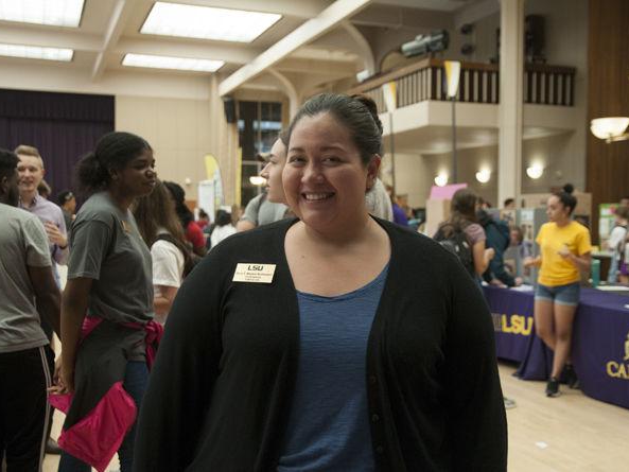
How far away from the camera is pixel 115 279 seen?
2.18 meters

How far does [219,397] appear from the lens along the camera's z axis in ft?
4.02

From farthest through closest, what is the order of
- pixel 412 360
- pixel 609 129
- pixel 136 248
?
pixel 609 129, pixel 136 248, pixel 412 360

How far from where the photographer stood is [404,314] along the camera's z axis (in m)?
1.19

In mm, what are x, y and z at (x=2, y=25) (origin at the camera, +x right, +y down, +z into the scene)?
(-6529, -4399, 13881)

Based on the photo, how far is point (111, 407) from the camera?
211cm

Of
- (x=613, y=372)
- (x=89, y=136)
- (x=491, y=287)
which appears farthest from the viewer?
(x=89, y=136)

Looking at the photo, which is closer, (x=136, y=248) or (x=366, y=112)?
(x=366, y=112)

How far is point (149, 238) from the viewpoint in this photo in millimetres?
2791

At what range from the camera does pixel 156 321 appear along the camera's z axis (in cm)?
249

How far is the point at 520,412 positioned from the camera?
4567 mm

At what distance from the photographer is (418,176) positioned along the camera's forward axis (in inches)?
687

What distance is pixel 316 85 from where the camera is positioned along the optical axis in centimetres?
1758

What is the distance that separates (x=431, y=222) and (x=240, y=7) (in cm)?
571

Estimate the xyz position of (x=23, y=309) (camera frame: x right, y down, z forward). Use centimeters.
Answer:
(-104, 26, 238)

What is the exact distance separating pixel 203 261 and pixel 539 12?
13.1m

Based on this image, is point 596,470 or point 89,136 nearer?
point 596,470

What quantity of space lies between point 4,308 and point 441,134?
1070cm

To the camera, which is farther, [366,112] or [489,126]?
[489,126]

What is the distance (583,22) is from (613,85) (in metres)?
2.13

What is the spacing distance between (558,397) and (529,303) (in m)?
0.85

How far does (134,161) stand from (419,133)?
1008 cm

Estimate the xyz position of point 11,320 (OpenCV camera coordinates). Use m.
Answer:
(-1.06, 0.30, 2.32)
